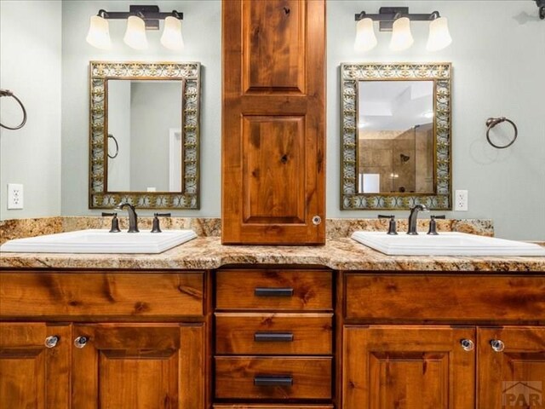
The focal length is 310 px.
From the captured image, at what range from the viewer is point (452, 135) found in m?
1.64

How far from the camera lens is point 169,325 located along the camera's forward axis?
1031 mm

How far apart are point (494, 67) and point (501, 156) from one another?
47 centimetres

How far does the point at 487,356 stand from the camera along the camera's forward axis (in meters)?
1.01

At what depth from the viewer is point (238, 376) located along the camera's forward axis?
1070mm

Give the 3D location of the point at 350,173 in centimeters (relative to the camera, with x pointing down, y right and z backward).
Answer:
(-17, 41, -165)

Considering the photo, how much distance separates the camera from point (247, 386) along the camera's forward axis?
3.51 feet

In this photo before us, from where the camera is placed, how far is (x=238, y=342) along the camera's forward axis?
107cm

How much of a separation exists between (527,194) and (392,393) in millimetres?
1312

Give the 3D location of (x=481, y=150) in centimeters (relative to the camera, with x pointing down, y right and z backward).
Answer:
(-28, 110, -163)

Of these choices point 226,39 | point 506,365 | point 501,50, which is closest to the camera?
point 506,365

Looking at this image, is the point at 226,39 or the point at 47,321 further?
the point at 226,39

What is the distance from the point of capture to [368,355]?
1.03 m

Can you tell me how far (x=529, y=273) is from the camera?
3.31 feet

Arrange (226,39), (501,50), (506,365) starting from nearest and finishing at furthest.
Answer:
(506,365), (226,39), (501,50)

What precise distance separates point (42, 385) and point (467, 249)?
1502 millimetres

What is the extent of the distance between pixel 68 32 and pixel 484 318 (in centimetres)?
230

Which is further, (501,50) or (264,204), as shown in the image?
(501,50)

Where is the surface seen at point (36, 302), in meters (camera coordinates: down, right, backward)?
(0.32, -0.78, -1.02)

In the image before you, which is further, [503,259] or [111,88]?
[111,88]

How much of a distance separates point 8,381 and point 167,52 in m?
1.57

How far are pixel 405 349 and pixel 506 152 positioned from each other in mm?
1247

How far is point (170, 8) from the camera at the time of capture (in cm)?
168
